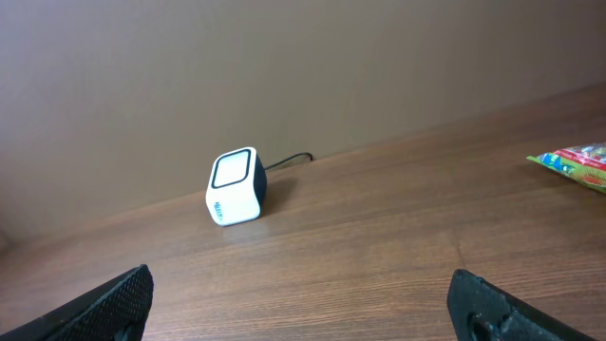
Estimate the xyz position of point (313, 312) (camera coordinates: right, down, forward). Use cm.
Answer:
(1.1, 14.4, 31.1)

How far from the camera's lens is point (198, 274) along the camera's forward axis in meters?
0.434

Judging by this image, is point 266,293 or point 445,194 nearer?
point 266,293

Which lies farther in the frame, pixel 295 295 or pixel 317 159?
pixel 317 159

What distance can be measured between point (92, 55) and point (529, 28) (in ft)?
2.527

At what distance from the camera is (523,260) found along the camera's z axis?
281mm

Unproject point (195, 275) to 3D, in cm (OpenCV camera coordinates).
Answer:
(-15.3, 15.0, 43.4)

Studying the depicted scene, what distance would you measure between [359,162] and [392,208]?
160mm

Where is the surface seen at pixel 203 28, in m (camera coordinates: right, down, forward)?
(-0.175, -0.252, 0.539)

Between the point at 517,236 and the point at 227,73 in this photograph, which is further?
the point at 227,73

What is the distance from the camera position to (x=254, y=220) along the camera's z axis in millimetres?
509

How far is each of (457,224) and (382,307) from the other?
5.24 inches

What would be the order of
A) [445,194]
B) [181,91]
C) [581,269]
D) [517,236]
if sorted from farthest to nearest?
[181,91] > [445,194] > [517,236] > [581,269]

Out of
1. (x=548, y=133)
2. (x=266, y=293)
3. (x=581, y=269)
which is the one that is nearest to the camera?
(x=581, y=269)

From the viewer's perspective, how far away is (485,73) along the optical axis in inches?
20.53

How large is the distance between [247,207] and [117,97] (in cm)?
37.9

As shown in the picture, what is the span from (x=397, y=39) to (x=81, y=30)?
576 mm

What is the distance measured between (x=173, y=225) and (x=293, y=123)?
310 millimetres

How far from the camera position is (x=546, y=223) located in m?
0.308

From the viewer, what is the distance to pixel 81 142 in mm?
686

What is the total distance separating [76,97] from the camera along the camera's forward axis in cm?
63.3

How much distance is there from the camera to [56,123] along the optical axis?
26.39 inches

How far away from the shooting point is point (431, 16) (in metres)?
0.489
